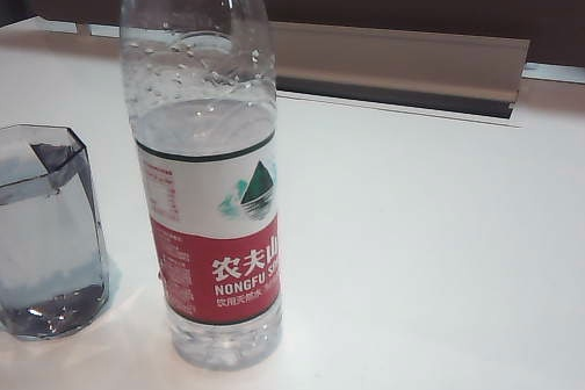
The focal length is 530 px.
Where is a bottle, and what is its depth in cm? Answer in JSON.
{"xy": [195, 43], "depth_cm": 18.3}
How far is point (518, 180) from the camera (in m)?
0.433
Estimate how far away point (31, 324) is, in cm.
29.7
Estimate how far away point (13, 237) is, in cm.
26.0
